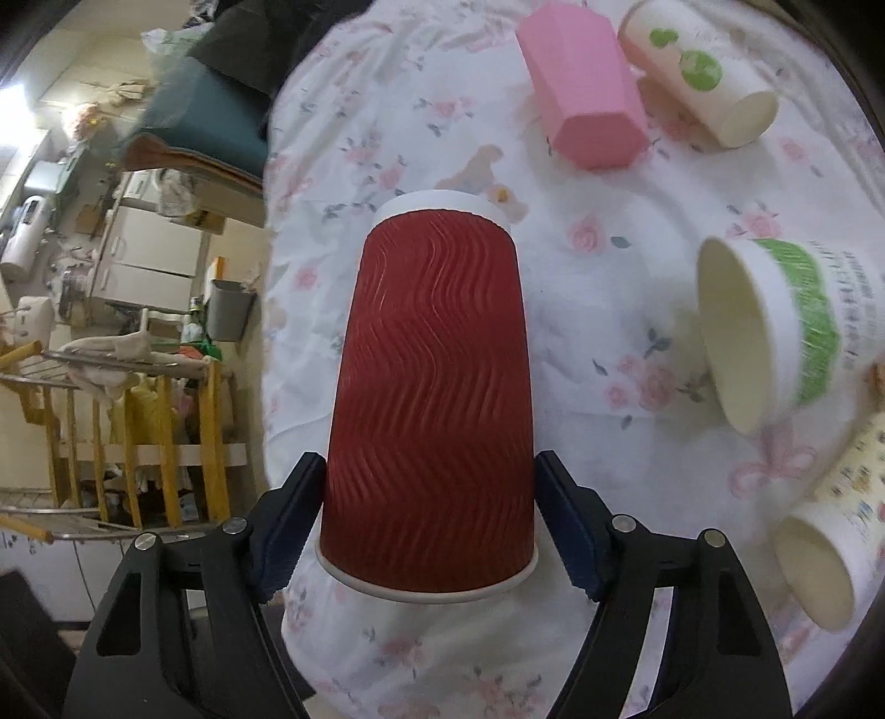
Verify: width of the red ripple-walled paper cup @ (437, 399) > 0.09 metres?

No.

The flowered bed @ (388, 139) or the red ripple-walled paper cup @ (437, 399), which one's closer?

The red ripple-walled paper cup is closer to the camera.

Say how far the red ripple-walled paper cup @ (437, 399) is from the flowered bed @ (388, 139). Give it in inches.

Just about 9.3 inches.

